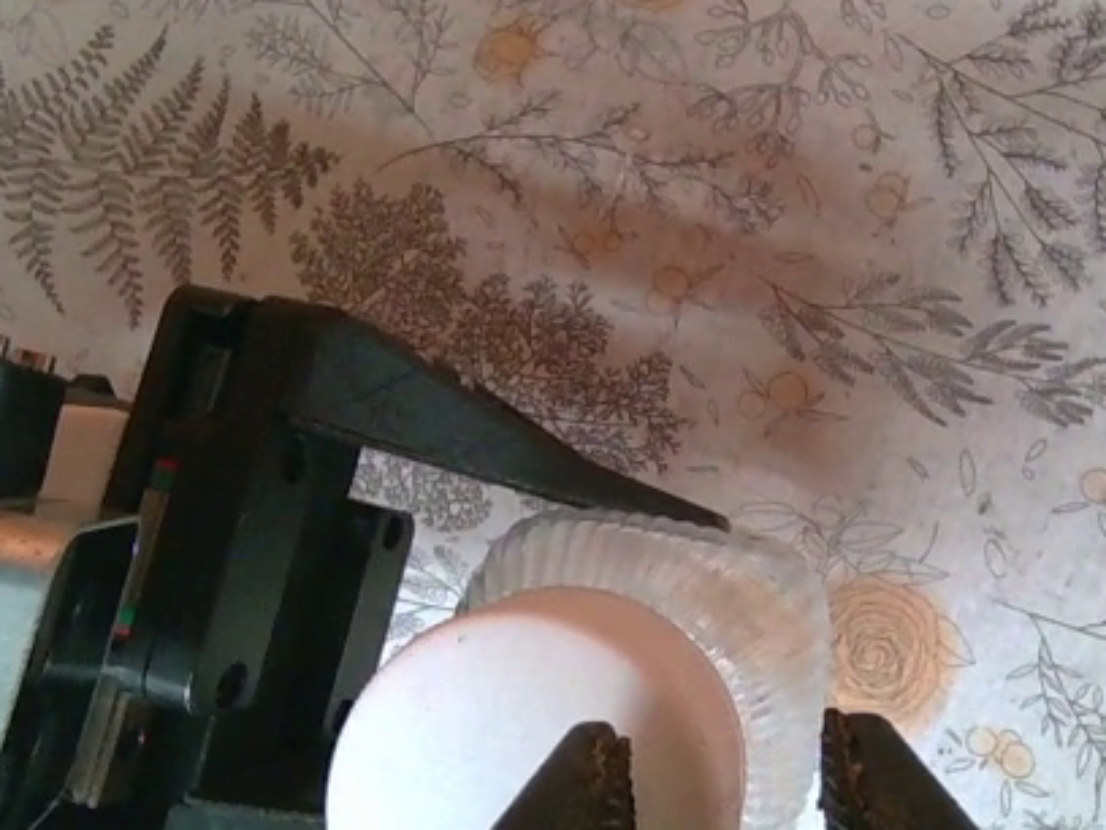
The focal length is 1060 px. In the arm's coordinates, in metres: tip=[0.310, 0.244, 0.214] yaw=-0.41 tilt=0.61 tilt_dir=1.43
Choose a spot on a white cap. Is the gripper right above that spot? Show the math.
White cap: pixel (467, 712)
Spot straight below the gripper: (746, 751)
Error right in the image ≈ -0.029 m
Error up in the image ≈ 0.004 m
Image right, in the arm's axes = (cos(yaw), sin(yaw)) = (cos(-0.41), sin(-0.41)) = (0.917, -0.399)
Image up, in the arm's axes = (-sin(yaw), cos(yaw)) = (0.399, 0.917)
Move = error right × image right + error up × image up = -0.029 × (0.917, -0.399) + 0.004 × (0.399, 0.917) = (-0.025, 0.015) m
Target = tip + move = (0.310, 0.244) + (-0.025, 0.015) = (0.285, 0.259) m
Distance to move = √((-0.025)² + 0.015²) = 0.029 m
Lined up (within 0.02 m)? 0.029 ≥ 0.02, so no
